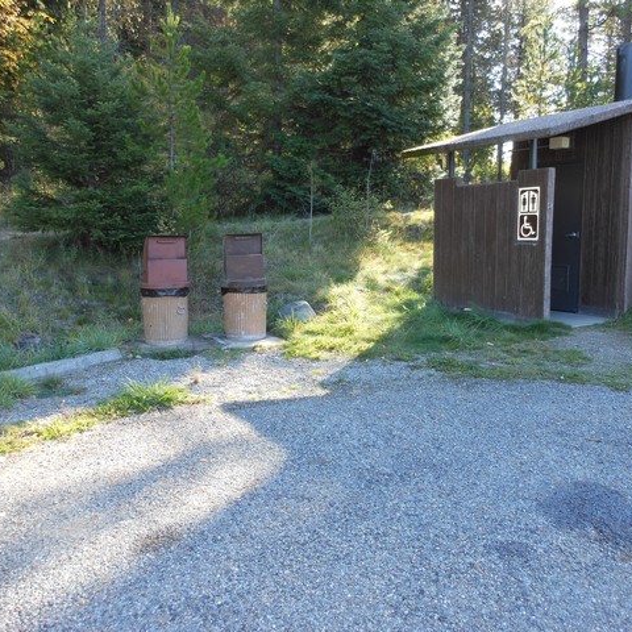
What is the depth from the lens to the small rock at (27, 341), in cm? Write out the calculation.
Edges: (14, 342), (41, 339)
Real span across the line of sight: about 33.9 cm
Span in the image = sqrt((41 - 14)^2 + (342 - 339)^2) = 27 px
Focal length: about 640 px
Distance from the camera = focal length * real span / span in the image = 640 * 33.9 / 27 = 803.6 cm
